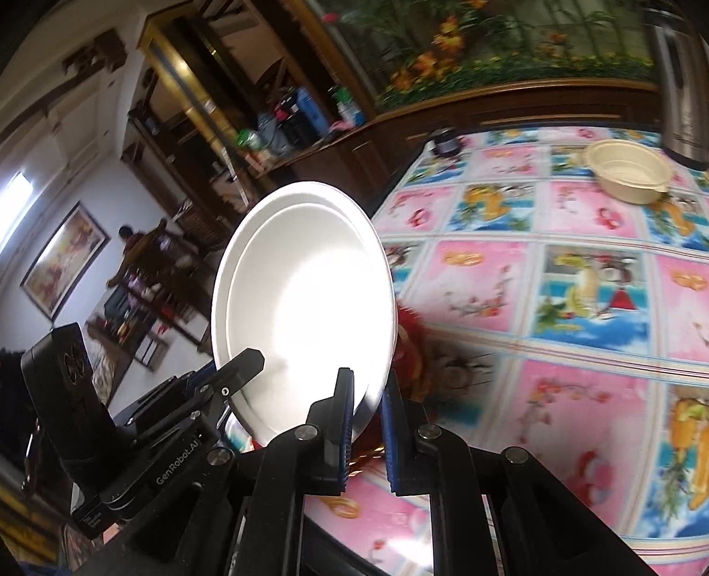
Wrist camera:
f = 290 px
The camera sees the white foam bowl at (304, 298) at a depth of 19 cm.
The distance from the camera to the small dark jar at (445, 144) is 54 cm.
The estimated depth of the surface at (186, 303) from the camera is 115 cm.
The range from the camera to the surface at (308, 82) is 131 cm.
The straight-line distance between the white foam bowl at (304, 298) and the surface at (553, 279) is 25 cm.
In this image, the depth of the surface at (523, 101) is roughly 87 cm.
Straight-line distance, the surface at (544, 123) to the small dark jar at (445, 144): 25 cm.
